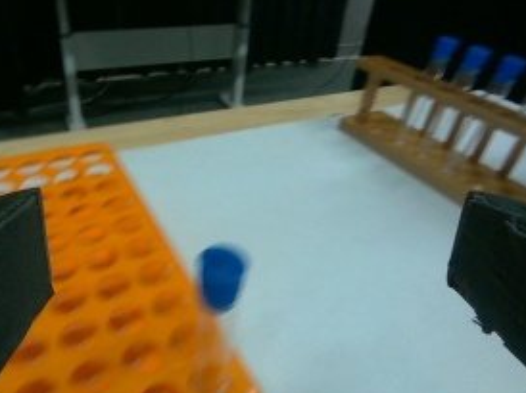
> Determine if the wooden rack at (419, 154) sits right or left of the blue cap at (221, 259) in the picture.
right
> Estimate the width of the blue cap at (221, 259): is it above 30 mm? Write 1 for yes and 0 for no.
0
> If the wooden rack at (419, 154) stays put, does the blue cap at (221, 259) need a nudge closer to the camera or farther from the camera to meet it?
farther
> Picture-wise, is the wooden rack at (419, 154) up or down from the blue cap at (221, 259)?
up
